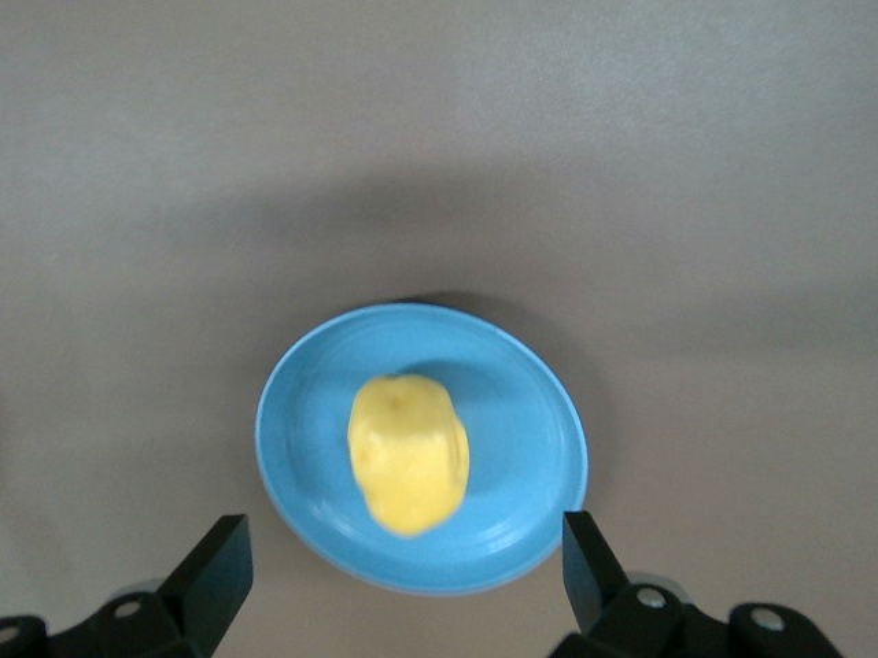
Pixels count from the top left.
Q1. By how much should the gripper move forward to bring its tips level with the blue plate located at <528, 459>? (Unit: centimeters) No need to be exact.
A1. 16

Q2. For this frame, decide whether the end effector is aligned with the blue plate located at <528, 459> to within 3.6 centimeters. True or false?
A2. False.

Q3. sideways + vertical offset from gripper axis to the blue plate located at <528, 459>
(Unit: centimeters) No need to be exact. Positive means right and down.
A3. [7, 4]

